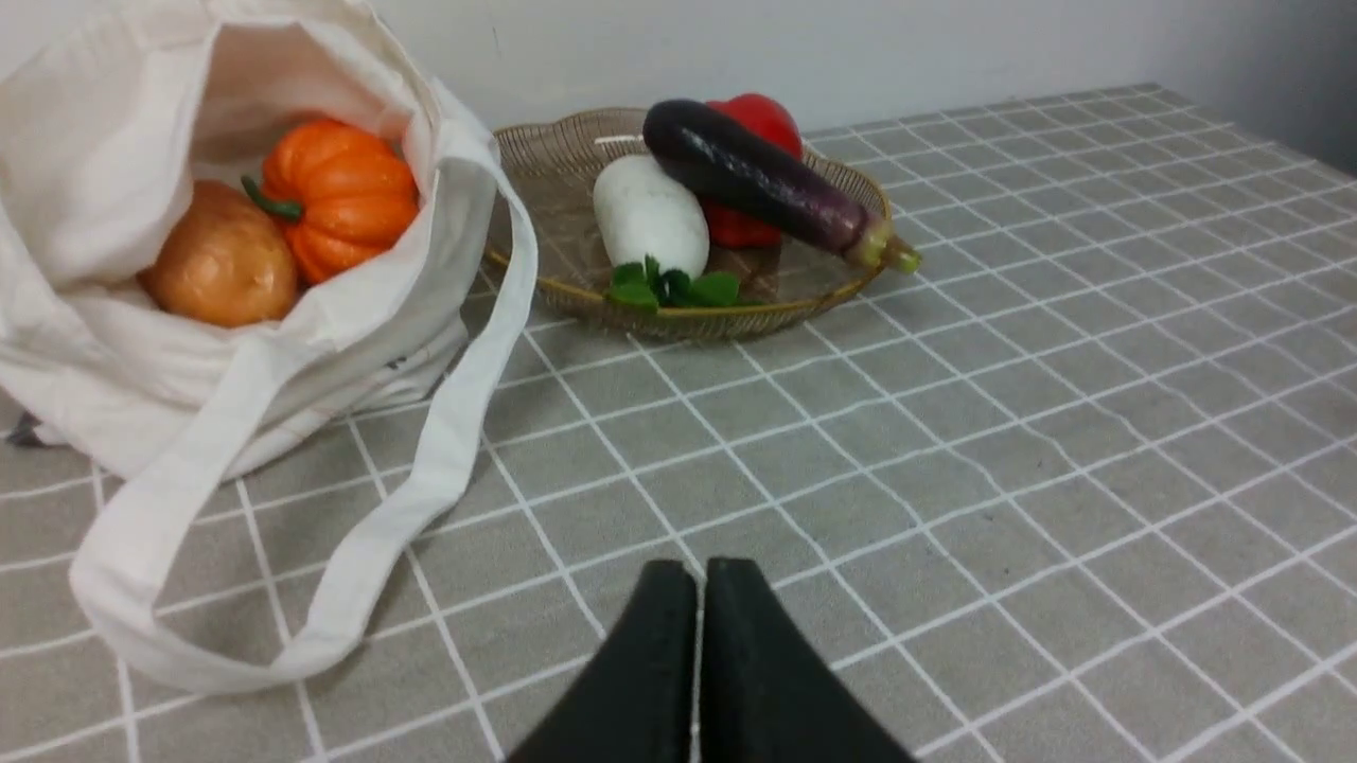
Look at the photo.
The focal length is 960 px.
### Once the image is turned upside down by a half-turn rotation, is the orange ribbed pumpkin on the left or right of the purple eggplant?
Right

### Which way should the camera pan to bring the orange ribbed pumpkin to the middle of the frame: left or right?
Left

